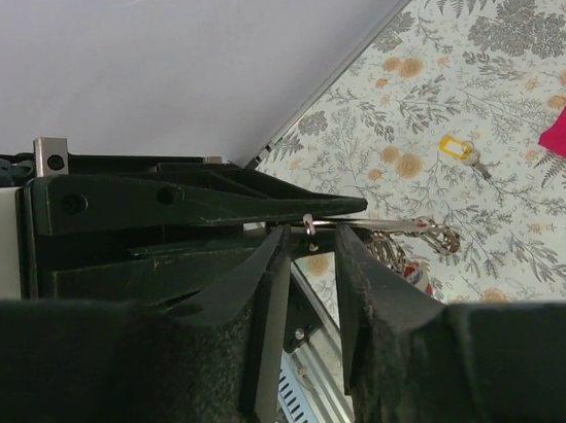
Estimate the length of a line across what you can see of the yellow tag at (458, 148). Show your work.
Actual size ≈ 4.6 cm
Opposite edges: (440, 140), (469, 153)
Size in pixels = √((469 - 440)² + (153 - 140)²) = 32 px
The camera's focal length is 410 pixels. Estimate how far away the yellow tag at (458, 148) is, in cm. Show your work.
Distance from the camera = focal length · actual size / size in pixels = 410 · 4.6 / 32 = 58.9 cm
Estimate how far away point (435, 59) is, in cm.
65.1
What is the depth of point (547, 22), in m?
0.57
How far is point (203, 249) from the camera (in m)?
0.16
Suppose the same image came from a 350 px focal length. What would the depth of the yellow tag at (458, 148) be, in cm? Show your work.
Distance from the camera = focal length · actual size / size in pixels = 350 · 4.6 / 32 = 50.3 cm
